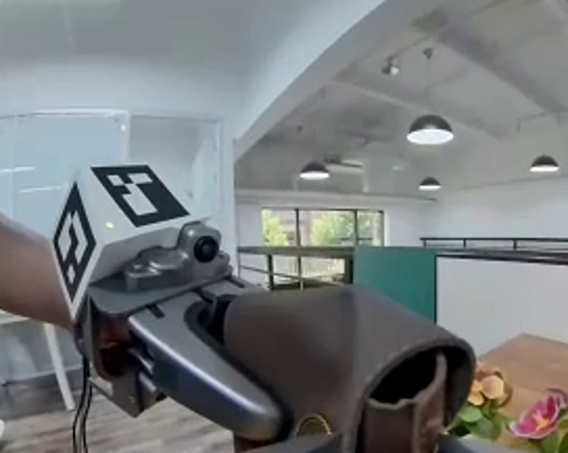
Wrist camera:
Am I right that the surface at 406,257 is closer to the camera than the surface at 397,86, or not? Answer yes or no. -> yes
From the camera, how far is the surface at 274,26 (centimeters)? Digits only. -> 284
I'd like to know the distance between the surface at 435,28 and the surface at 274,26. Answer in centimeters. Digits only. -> 186
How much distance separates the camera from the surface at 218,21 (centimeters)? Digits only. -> 353
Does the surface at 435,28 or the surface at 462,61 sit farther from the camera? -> surface at 462,61
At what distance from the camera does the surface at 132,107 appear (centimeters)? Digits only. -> 335
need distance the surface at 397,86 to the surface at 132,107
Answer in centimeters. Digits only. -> 363
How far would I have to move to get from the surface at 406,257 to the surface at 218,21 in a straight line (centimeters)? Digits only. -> 363
